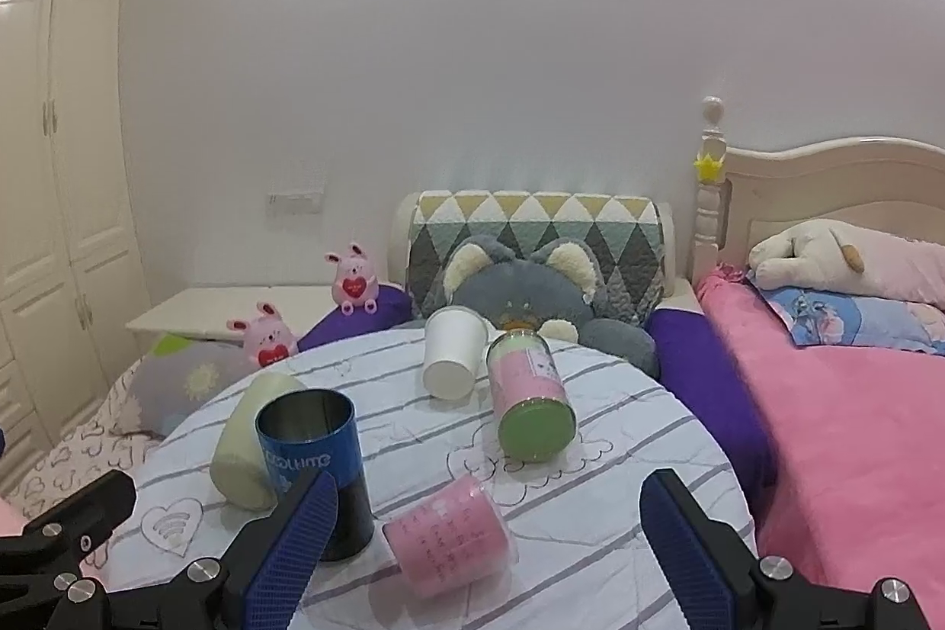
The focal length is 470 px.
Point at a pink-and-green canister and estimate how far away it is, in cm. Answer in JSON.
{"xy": [530, 399], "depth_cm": 36.6}
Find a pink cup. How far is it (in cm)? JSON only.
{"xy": [451, 541], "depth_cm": 25.7}
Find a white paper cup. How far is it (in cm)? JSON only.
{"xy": [451, 353], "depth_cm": 46.7}
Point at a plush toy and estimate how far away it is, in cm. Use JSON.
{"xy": [876, 265], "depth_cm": 89.6}
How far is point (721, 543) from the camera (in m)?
0.080
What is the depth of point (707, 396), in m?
0.722
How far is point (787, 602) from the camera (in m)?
0.061
